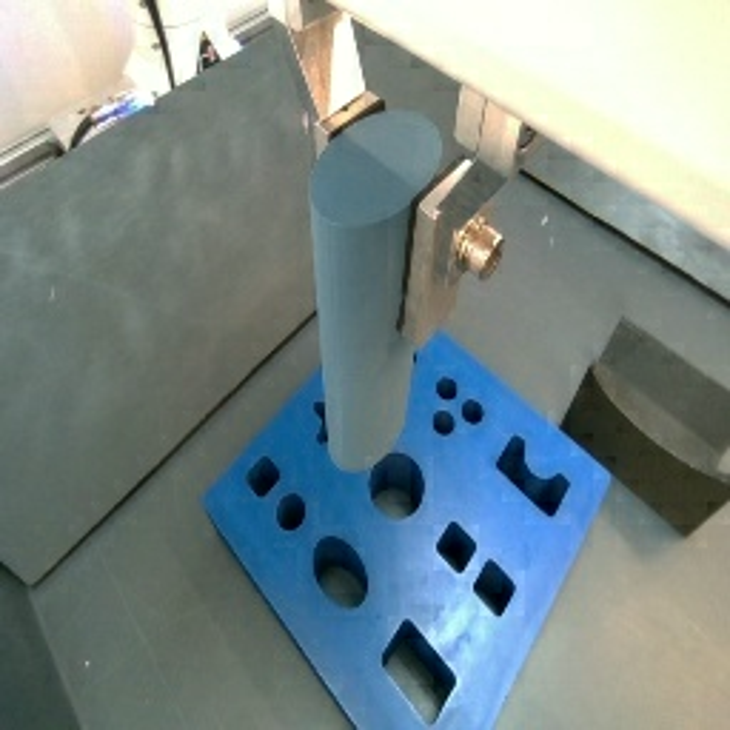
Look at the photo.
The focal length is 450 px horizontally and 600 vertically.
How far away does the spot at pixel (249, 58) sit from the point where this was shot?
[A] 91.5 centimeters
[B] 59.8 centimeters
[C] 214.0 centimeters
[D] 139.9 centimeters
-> [B] 59.8 centimeters
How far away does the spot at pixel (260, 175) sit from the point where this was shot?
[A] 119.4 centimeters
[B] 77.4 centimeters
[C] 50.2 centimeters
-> [C] 50.2 centimeters
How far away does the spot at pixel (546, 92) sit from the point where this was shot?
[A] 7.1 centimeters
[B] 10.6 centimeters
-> [A] 7.1 centimeters
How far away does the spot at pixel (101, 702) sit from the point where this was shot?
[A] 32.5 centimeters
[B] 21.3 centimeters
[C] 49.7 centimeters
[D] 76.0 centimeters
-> [A] 32.5 centimeters
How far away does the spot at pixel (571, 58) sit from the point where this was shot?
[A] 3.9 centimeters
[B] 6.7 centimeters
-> [B] 6.7 centimeters
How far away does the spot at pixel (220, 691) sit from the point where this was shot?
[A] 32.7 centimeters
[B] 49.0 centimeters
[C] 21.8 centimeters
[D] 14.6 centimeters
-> [A] 32.7 centimeters
